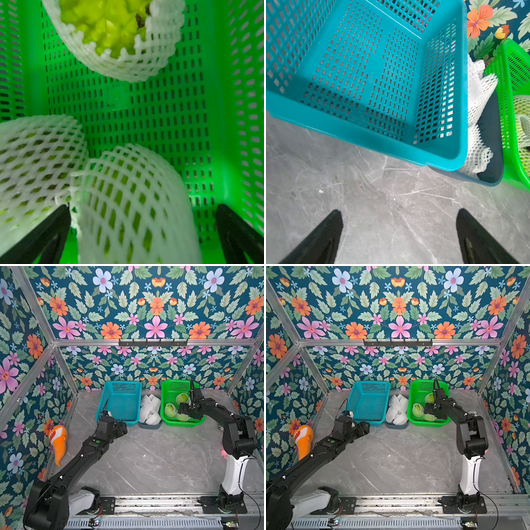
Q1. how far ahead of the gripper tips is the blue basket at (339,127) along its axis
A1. 50 mm.

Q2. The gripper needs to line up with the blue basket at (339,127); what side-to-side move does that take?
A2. Left 53 mm.

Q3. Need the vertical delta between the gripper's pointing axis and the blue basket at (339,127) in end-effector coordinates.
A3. Up 36 mm.

